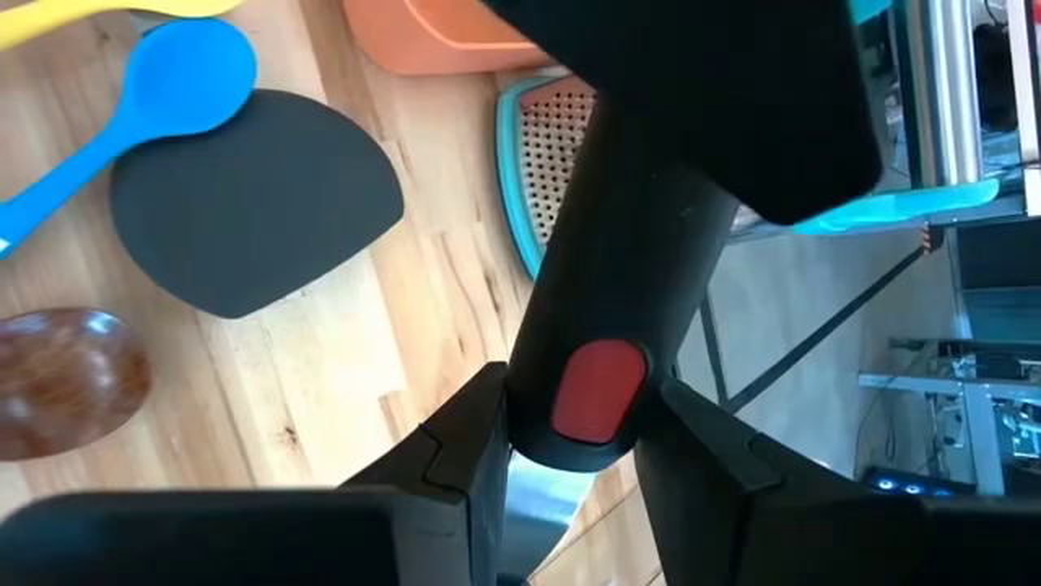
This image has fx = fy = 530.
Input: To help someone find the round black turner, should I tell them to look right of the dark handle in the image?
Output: no
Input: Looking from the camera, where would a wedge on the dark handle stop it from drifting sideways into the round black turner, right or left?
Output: left
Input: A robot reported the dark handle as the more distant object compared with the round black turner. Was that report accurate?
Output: no
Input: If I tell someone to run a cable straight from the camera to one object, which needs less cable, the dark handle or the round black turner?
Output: the dark handle
